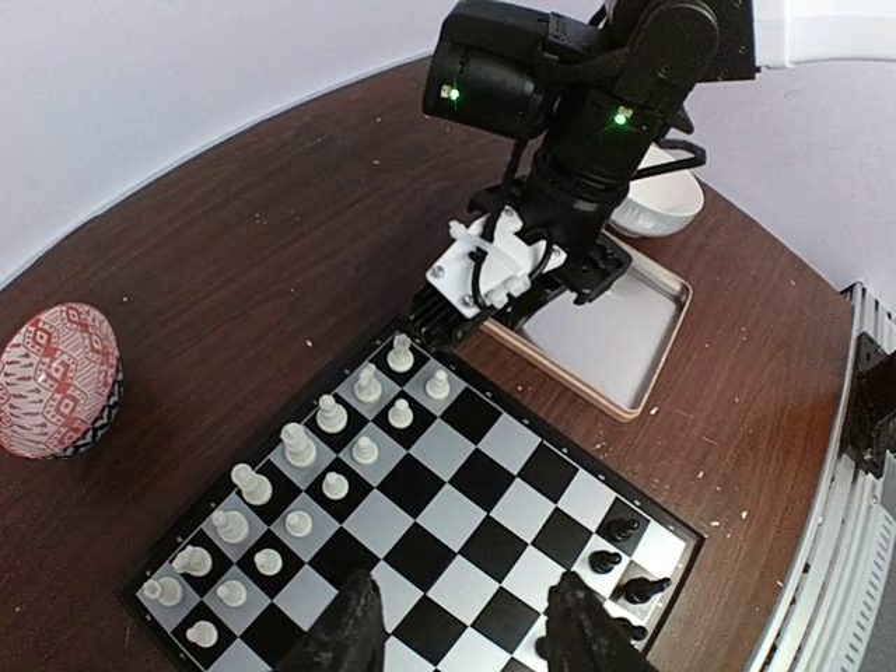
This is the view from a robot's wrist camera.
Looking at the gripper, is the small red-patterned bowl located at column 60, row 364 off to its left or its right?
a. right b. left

b

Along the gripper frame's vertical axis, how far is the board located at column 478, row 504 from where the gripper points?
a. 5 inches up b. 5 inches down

b

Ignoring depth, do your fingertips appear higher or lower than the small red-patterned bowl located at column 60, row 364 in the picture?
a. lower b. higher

a

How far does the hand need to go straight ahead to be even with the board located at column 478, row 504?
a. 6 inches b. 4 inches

a

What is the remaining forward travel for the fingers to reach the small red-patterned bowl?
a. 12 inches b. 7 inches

b

